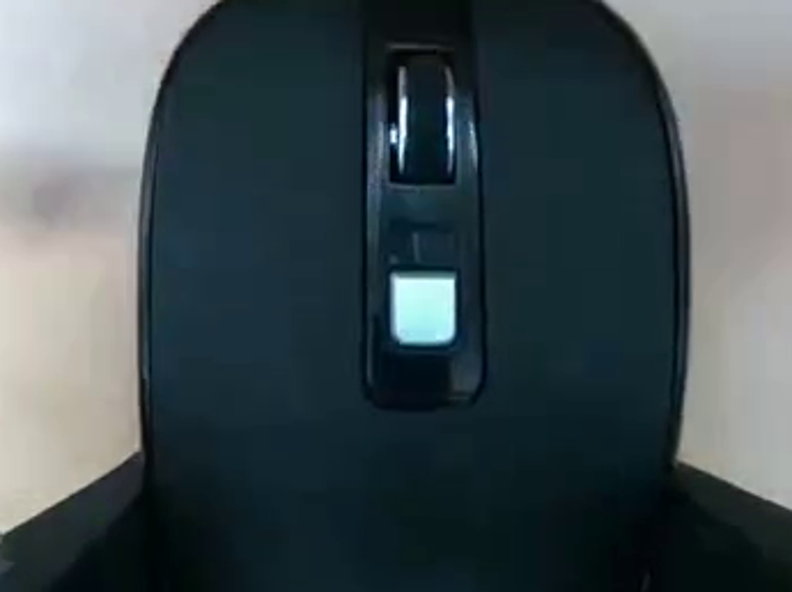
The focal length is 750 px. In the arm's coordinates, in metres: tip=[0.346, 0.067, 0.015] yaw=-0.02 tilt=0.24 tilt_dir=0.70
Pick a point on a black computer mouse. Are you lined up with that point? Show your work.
Black computer mouse: at (409, 398)
Where the gripper would land: (399, 487)
Offset right in the image ≈ -0.004 m
Offset up in the image ≈ 0.019 m
Image right, in the arm's axes = (cos(yaw), sin(yaw)) = (cos(-0.02), sin(-0.02)) = (1.000, -0.020)
Image up, in the arm's axes = (-sin(yaw), cos(yaw)) = (0.020, 1.000)
Move = offset right × image right + offset up × image up = -0.004 × (1.000, -0.020) + 0.019 × (0.020, 1.000) = (-0.004, 0.019) m
Goal = tip + move = (0.346, 0.067) + (-0.004, 0.019) = (0.342, 0.086) m
Length of the move = √((-0.004)² + 0.019²) = 0.019 m
Lined up (within 0.02 m)? 0.019 < 0.02, so yes
